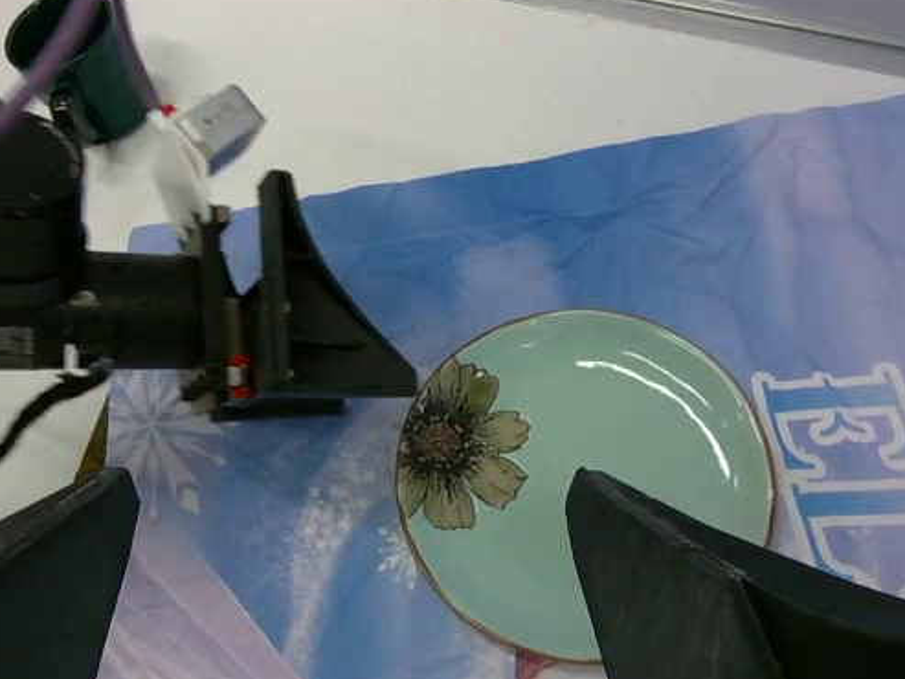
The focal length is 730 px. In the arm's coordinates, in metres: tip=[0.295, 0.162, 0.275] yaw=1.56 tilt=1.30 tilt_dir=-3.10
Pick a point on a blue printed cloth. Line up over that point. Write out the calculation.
Blue printed cloth: pixel (289, 678)
Going straight down, the gripper lands at: (449, 626)
Gap right in the picture ≈ -0.089 m
Gap up in the picture ≈ -0.025 m
Picture right, in the arm's axes = (cos(yaw), sin(yaw)) = (cos(1.56), sin(1.56)) = (0.011, 1.000)
Picture up, in the arm's axes = (-sin(yaw), cos(yaw)) = (-1.000, 0.011)
Move = gap right × picture right + gap up × picture up = -0.089 × (0.011, 1.000) + (-0.025) × (-1.000, 0.011) = (0.024, -0.089) m
Goal = tip + move = (0.295, 0.162) + (0.024, -0.089) = (0.319, 0.073) m
Distance to move = √(0.024² + (-0.089)²) = 0.092 m
Already lined up (within 0.02 m)? 0.092 ≥ 0.02, so no
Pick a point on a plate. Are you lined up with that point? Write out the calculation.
Plate: pixel (555, 393)
Going straight down, the gripper lands at: (449, 626)
Gap right in the picture ≈ 0.071 m
Gap up in the picture ≈ 0.130 m
Picture right, in the arm's axes = (cos(yaw), sin(yaw)) = (cos(1.56), sin(1.56)) = (0.011, 1.000)
Picture up, in the arm's axes = (-sin(yaw), cos(yaw)) = (-1.000, 0.011)
Move = gap right × picture right + gap up × picture up = 0.071 × (0.011, 1.000) + 0.130 × (-1.000, 0.011) = (-0.129, 0.072) m
Goal = tip + move = (0.295, 0.162) + (-0.129, 0.072) = (0.166, 0.234) m
Distance to move = √((-0.129)² + 0.072²) = 0.148 m
Lined up (within 0.02 m)? 0.148 ≥ 0.02, so no
